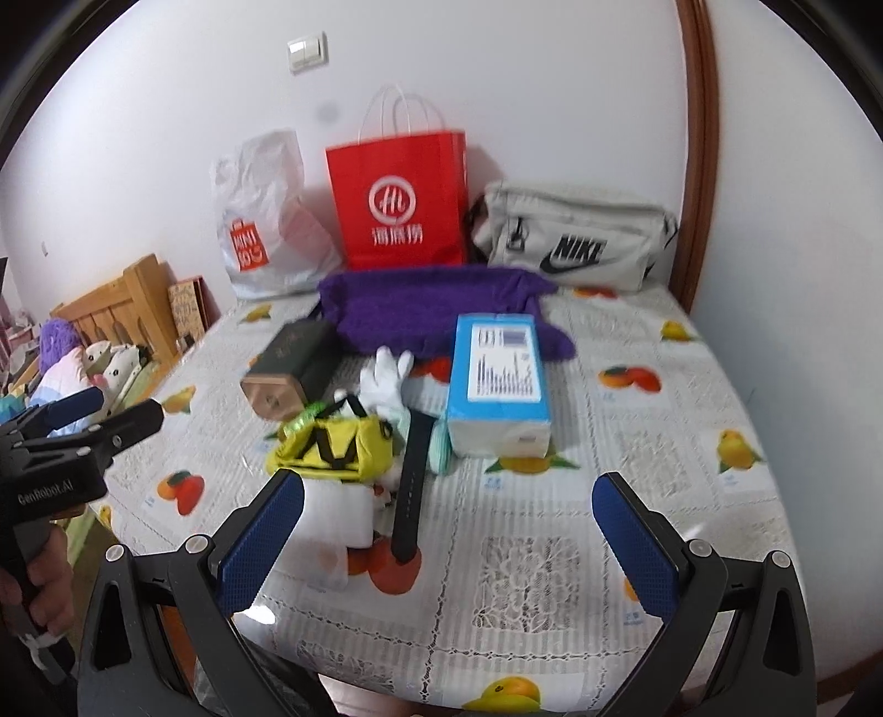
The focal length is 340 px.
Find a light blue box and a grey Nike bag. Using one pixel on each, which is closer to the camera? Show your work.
Light blue box: at (498, 399), depth: about 29.1 cm
Grey Nike bag: at (572, 235), depth: about 51.0 cm
Compare the depths: 29.1 < 51.0
Closer: light blue box
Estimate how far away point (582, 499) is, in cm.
26.6
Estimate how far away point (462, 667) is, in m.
0.170
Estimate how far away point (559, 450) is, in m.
0.313
